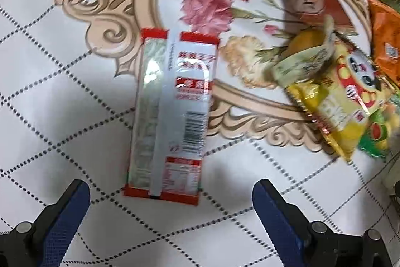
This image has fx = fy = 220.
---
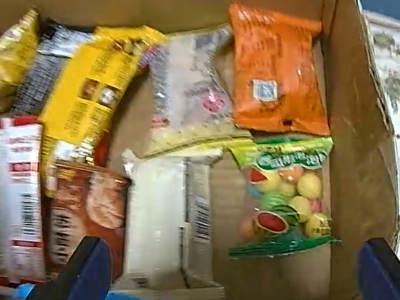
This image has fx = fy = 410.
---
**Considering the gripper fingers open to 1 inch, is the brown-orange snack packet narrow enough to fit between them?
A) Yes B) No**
B) No

